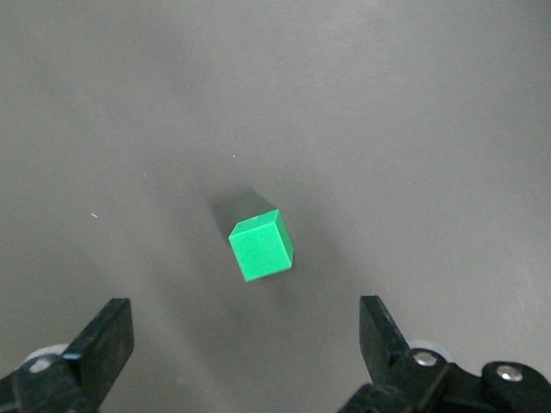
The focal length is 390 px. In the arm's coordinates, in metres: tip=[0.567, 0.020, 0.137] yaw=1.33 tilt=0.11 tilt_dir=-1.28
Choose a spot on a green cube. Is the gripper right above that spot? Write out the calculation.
Green cube: at (260, 241)
Spot straight below the gripper: (270, 244)
Gap right in the image ≈ -0.007 m
Gap up in the image ≈ 0.001 m
Image right, in the arm's axes = (cos(yaw), sin(yaw)) = (cos(1.33), sin(1.33)) = (0.238, 0.971)
Image up, in the arm's axes = (-sin(yaw), cos(yaw)) = (-0.971, 0.238)
Move = gap right · image right + gap up · image up = -0.007 · (0.238, 0.971) + 0.001 · (-0.971, 0.238) = (-0.003, -0.007) m
New position = tip + move = (0.567, 0.020) + (-0.003, -0.007) = (0.564, 0.013) m
Length of the move = √((-0.003)² + (-0.007)²) = 0.008 m
Lined up (within 0.02 m)? 0.008 < 0.02, so yes
